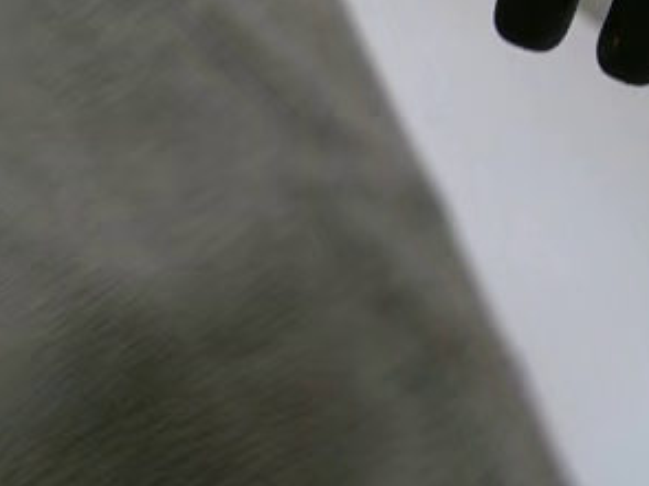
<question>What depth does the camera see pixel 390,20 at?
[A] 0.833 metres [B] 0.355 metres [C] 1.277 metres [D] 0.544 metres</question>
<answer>[D] 0.544 metres</answer>
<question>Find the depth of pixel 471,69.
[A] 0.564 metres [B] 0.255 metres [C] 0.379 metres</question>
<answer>[A] 0.564 metres</answer>
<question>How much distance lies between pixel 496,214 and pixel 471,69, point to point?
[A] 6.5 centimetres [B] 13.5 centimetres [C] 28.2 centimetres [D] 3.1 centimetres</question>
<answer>[B] 13.5 centimetres</answer>
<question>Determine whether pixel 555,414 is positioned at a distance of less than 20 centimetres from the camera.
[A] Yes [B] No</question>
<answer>[B] No</answer>
